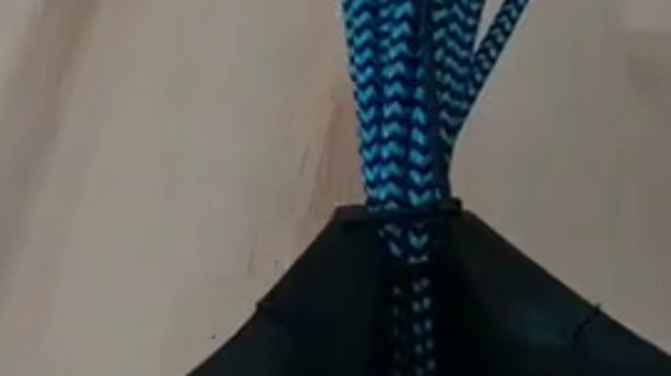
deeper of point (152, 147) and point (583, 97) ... point (152, 147)
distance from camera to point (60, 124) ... 304 mm
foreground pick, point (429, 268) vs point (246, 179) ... point (429, 268)
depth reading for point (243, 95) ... 285 mm
